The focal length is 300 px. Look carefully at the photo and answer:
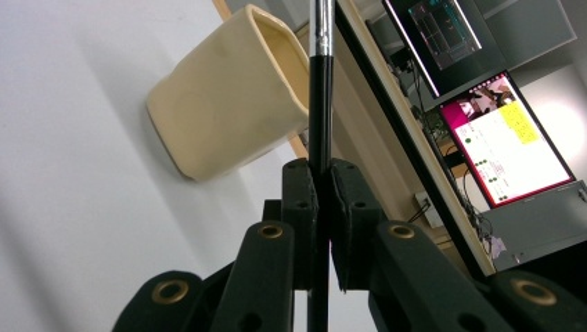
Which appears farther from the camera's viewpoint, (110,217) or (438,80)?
(438,80)

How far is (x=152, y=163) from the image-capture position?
0.21 m

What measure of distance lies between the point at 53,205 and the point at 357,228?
153 millimetres

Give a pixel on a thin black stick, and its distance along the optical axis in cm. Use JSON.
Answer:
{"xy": [319, 104], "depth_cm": 9.6}

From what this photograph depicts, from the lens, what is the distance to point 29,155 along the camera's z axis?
0.15m

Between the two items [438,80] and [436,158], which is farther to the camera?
[438,80]

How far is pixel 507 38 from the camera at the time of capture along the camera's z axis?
5.371ft

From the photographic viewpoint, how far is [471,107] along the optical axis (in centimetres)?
151.4

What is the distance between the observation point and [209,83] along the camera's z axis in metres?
0.19

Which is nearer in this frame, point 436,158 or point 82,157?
point 82,157

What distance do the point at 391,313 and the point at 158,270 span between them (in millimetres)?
153

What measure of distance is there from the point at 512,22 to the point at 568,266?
1.35m

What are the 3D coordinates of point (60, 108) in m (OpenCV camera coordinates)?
(-0.134, -0.033, 0.172)

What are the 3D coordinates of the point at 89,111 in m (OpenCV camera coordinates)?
(-0.127, -0.034, 0.186)

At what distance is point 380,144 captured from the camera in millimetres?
1360

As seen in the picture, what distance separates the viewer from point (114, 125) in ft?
0.65

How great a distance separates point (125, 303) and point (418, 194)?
1.34 meters

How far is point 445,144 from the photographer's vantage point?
1764 millimetres
